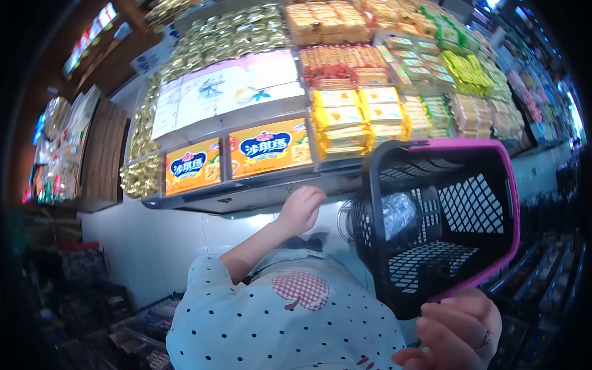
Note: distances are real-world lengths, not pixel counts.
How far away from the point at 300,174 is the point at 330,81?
0.354 meters

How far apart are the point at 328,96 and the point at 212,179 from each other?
45.4 centimetres

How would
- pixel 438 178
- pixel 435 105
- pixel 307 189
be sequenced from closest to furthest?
pixel 307 189 → pixel 435 105 → pixel 438 178

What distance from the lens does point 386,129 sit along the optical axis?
519 mm

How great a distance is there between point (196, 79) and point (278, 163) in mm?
480

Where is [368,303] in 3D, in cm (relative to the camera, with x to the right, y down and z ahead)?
(11.2, 18.2, 23.8)

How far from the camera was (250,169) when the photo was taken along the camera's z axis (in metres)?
0.606

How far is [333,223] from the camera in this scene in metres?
1.386

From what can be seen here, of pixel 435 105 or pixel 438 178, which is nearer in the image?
pixel 435 105

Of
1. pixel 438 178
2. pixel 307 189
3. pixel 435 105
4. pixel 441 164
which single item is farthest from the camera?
pixel 438 178

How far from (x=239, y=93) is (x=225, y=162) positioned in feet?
0.775

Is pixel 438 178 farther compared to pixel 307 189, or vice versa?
pixel 438 178

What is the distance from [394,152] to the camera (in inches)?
13.84

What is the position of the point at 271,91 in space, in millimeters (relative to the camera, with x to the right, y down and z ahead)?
(-78, -296, 552)

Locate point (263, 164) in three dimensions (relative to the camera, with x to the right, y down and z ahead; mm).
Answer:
(-104, -64, 605)

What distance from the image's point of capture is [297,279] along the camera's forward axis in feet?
0.725

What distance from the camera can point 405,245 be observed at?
726mm

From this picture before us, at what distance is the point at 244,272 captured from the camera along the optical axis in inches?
14.03

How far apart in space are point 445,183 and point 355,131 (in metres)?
0.552

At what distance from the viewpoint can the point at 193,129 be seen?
59.3cm

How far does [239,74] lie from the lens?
22.83 inches

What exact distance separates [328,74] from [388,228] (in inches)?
24.87
